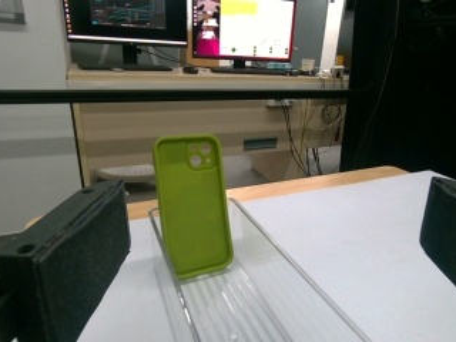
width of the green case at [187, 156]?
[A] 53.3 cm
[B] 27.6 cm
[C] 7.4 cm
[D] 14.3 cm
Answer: [C]
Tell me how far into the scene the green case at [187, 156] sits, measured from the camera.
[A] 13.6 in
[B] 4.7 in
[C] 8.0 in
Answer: [A]
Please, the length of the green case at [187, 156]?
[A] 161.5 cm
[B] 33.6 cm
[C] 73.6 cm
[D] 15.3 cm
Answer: [D]
